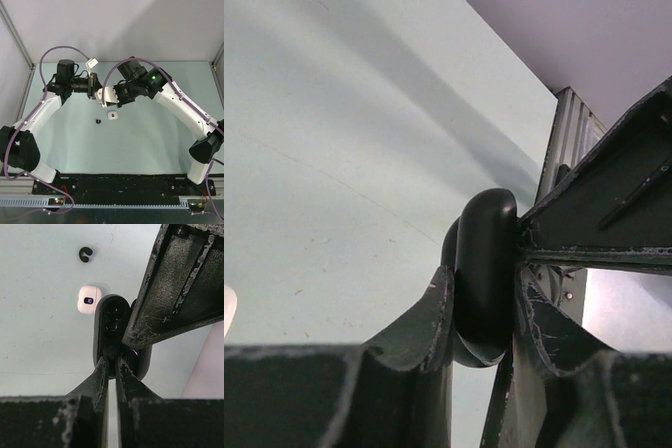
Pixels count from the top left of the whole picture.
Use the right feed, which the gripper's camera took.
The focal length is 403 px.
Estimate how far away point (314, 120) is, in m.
0.414
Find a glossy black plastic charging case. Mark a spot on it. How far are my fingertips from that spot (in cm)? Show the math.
Where the fingertips would meet: pixel (489, 276), depth ≈ 14.9 cm
Glossy black plastic charging case: pixel (485, 247), depth ≈ 14.1 cm
Ahead = object depth − fingertip depth = 14.1 − 14.9 = -0.8 cm
Right of the fingertips ≈ -0.1 cm
Down from the fingertips ≈ -1.1 cm
Total distance = √(ahead² + right² + down²) = √((-0.8)² + (-0.1)² + (-1.1)²) = 1.4 cm
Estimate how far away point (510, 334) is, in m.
0.138
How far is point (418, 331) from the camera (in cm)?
8.8
